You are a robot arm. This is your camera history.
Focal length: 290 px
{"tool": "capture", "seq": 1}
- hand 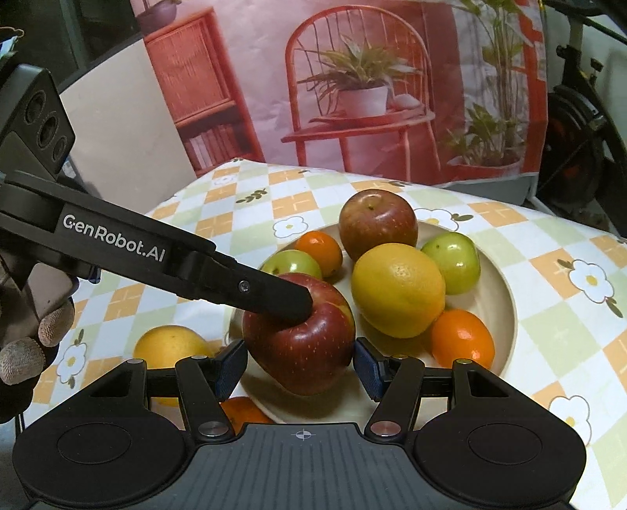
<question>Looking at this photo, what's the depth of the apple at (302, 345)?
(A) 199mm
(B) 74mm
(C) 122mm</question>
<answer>C</answer>
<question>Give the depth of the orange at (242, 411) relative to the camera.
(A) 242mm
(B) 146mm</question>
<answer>B</answer>
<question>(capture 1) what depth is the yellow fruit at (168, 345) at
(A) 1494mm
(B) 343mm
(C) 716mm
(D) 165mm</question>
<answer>D</answer>
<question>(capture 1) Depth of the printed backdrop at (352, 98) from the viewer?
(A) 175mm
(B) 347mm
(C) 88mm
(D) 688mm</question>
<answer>D</answer>
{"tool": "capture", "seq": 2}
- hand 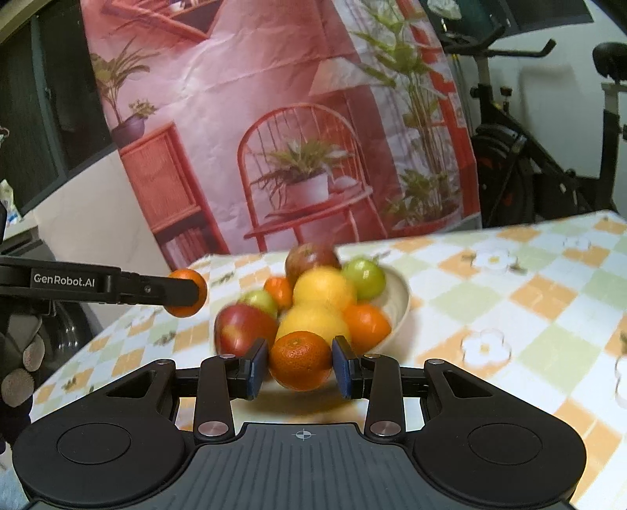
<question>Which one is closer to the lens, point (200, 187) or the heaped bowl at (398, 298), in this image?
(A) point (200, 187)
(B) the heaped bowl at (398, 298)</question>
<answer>B</answer>
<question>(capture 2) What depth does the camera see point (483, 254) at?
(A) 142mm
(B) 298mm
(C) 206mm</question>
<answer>B</answer>
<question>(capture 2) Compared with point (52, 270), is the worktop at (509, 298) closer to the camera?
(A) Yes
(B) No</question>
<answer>B</answer>
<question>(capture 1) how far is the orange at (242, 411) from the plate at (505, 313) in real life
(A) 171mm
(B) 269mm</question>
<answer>A</answer>
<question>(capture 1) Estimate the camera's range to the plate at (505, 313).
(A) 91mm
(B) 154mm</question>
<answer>B</answer>
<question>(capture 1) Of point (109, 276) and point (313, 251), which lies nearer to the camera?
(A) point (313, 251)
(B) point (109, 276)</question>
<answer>A</answer>
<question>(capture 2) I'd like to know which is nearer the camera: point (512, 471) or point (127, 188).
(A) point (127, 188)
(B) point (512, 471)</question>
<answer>B</answer>
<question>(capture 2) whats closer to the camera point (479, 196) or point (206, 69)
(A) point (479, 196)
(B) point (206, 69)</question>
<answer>B</answer>
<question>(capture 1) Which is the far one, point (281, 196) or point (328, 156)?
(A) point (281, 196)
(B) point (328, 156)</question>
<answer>B</answer>
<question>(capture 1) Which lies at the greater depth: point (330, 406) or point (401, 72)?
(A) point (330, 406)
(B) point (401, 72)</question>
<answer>B</answer>
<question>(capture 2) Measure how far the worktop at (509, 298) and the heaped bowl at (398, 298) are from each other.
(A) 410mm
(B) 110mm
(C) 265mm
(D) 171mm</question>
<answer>B</answer>
